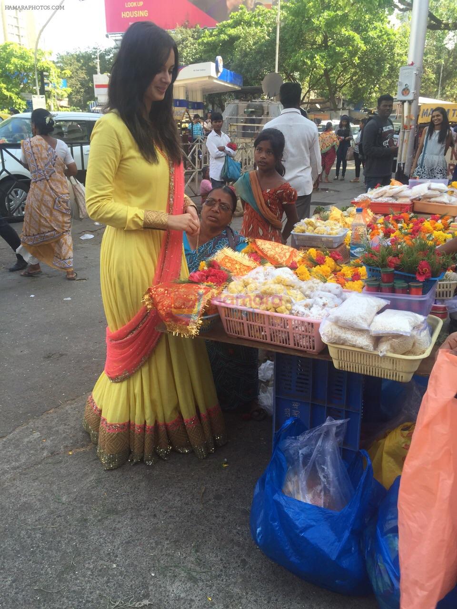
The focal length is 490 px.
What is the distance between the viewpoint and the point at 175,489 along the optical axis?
2463 mm

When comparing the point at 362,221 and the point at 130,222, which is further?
the point at 362,221

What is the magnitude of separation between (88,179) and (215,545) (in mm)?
1740

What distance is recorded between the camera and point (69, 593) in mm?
1916

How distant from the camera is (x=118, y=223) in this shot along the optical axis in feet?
7.41

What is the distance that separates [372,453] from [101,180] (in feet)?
5.88

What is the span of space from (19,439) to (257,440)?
1.45m

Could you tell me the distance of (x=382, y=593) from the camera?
1677 mm

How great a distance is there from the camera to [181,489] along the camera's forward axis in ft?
8.09

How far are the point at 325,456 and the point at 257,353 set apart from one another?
3.90 feet

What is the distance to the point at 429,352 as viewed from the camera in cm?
171

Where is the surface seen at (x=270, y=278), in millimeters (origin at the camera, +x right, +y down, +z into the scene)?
(196, -123, 2266)

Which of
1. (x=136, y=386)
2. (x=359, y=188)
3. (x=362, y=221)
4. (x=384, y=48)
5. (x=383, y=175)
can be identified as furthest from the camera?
(x=384, y=48)

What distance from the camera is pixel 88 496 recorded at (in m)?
2.43

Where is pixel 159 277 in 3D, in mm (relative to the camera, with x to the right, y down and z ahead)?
(-351, -140, 2484)

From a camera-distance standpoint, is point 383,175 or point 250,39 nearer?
point 383,175

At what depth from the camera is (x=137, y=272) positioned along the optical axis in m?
2.43

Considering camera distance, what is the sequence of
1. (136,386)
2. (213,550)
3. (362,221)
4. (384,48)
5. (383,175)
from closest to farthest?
(213,550), (136,386), (362,221), (383,175), (384,48)

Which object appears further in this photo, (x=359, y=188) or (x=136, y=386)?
(x=359, y=188)

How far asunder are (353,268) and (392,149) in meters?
4.79

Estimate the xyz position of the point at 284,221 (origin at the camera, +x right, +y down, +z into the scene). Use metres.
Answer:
(0.73, -1.07, 6.27)

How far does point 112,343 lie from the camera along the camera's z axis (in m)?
2.58

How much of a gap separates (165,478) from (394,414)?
1308mm
